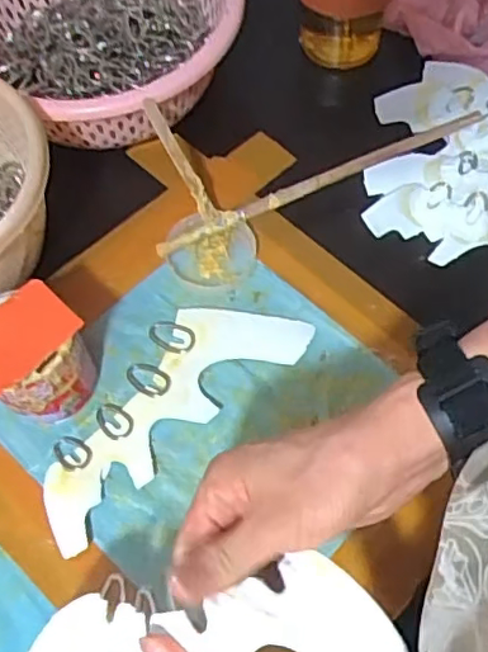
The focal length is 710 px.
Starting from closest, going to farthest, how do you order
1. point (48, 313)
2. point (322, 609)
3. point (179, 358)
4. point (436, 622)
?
point (436, 622), point (322, 609), point (48, 313), point (179, 358)

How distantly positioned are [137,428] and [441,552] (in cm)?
24.0

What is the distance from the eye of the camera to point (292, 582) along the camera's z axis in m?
0.313

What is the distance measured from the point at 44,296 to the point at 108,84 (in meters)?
0.201

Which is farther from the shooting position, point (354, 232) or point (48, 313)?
point (354, 232)

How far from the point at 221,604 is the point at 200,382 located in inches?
7.86

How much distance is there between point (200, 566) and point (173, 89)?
13.14 inches

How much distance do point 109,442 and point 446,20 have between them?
1.369ft

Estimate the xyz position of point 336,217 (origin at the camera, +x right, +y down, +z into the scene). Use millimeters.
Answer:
(71, -82, 544)

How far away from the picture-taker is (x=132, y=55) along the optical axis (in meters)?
0.583

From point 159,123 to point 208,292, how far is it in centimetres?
12.1

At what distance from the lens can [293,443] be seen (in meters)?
0.319

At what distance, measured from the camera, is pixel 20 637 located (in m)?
0.418

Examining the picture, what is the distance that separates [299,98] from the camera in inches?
23.38

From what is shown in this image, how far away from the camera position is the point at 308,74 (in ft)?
1.976

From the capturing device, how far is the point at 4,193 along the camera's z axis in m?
0.524

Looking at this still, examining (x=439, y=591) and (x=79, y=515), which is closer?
(x=439, y=591)

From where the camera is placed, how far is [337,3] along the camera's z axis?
0.538 meters

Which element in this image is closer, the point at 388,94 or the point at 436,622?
the point at 436,622

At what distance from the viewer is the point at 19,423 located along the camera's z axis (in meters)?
0.478

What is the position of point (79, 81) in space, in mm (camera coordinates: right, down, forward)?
(-123, -182, 555)

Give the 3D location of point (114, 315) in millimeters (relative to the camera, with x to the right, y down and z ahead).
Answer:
(-92, -7, 516)

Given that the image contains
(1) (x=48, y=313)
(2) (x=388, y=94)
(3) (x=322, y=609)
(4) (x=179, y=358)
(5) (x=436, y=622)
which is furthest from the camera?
(2) (x=388, y=94)
